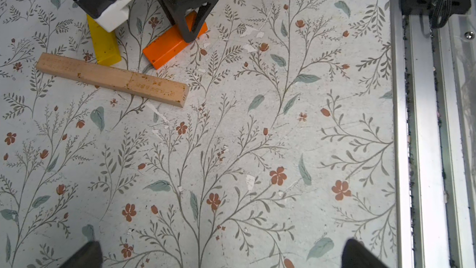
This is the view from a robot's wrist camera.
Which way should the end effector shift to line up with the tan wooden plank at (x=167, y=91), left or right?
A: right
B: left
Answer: B
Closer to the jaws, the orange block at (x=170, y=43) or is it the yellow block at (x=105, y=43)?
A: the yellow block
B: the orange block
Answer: B
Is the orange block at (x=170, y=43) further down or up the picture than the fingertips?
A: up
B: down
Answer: A
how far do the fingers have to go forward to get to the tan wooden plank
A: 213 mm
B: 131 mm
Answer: A
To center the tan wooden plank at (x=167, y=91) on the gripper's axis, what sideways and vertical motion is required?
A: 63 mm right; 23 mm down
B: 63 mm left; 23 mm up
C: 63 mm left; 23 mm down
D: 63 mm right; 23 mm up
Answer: C
